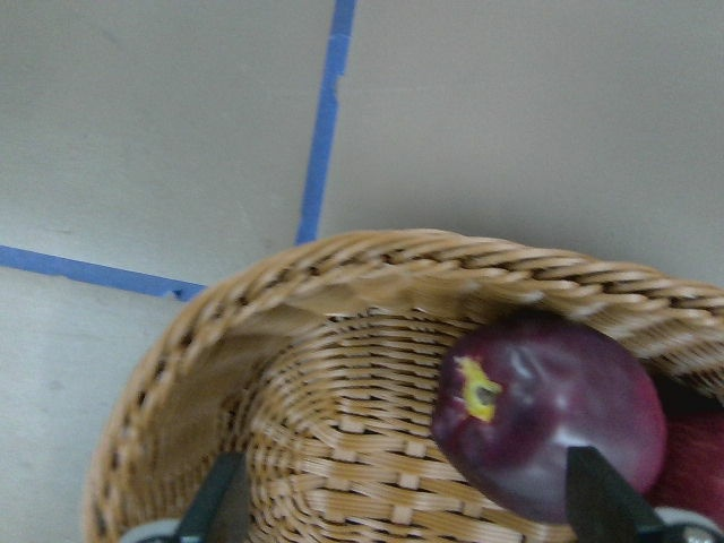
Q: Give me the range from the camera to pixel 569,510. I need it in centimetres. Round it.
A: Estimated at 14 centimetres.
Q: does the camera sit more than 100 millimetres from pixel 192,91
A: yes
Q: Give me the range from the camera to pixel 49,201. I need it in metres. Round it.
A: The camera is 0.26 metres from pixel 49,201.
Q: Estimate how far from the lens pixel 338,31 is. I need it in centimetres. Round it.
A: 25 centimetres.
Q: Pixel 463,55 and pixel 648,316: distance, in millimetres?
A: Estimated: 145 millimetres.
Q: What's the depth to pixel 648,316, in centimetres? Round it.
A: Its depth is about 20 centimetres.
